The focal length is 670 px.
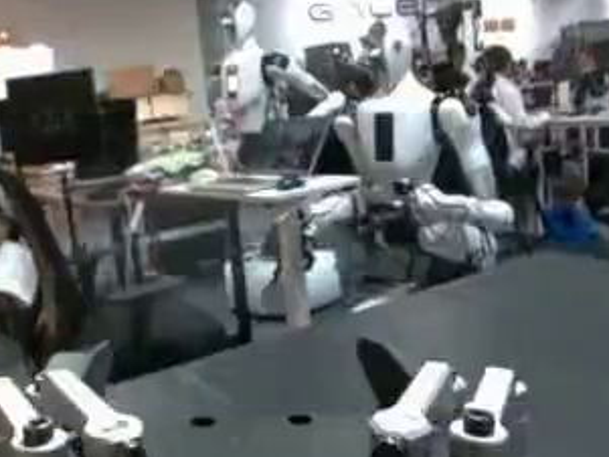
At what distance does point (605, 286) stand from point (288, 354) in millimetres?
392

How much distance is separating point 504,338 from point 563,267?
24.8 centimetres

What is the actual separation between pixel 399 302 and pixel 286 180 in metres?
1.236

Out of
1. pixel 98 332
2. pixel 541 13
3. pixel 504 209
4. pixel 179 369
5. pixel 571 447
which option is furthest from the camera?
pixel 541 13

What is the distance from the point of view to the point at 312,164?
6.980 feet

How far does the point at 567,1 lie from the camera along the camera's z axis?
5.345 meters

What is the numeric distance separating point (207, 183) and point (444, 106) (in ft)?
2.613

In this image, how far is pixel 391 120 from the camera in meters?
2.211

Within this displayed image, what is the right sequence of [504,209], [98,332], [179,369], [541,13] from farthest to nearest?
1. [541,13]
2. [504,209]
3. [98,332]
4. [179,369]

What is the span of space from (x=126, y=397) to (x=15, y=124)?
2034mm

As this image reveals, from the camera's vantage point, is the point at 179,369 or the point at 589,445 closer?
the point at 589,445

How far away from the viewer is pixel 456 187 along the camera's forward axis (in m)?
2.157

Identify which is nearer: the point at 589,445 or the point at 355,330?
the point at 589,445

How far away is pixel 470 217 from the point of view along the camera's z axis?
202.6cm

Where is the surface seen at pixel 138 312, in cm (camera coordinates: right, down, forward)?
(-43.5, 21.9, 171.0)

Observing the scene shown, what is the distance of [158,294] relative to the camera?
1.824 meters

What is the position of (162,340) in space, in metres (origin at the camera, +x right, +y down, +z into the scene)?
(-0.382, 0.300, 1.768)

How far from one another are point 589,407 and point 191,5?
586.8cm

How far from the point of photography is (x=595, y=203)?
10.620 ft

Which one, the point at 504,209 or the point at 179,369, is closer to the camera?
the point at 179,369

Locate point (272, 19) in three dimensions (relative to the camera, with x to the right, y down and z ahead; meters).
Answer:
(-0.281, -1.765, 5.559)

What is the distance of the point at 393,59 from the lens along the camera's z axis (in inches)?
89.42

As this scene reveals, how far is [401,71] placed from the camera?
2.282 meters
